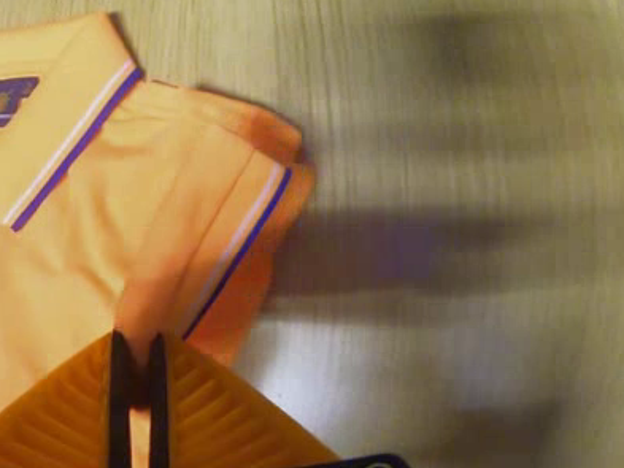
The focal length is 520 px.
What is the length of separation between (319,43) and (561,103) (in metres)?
0.11

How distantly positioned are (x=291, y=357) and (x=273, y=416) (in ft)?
0.30

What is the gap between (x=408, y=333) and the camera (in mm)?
194

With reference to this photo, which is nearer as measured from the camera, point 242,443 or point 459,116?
point 242,443

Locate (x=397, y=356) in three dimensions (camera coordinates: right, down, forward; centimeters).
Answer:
(3.6, 5.4, 19.4)

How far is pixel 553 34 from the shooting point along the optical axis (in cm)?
18.5

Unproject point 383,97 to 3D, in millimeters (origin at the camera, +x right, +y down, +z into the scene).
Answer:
(30, -59, 195)

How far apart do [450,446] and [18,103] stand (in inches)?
10.63

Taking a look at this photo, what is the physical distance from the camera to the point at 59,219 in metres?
0.20

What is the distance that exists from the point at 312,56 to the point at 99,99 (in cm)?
9.4

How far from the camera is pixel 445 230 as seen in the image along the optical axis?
19.3 centimetres

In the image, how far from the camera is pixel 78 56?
19.5 cm

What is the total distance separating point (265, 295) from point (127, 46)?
142 millimetres

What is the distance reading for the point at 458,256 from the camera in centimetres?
19.2

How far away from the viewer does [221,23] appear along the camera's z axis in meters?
0.20

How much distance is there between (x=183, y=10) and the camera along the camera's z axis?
205 millimetres

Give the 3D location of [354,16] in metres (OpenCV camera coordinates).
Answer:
(0.023, -0.099, 0.196)

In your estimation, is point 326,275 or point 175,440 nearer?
point 175,440

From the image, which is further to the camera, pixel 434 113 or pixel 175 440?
pixel 434 113

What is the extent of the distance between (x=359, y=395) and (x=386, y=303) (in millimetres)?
43

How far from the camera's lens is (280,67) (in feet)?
0.66
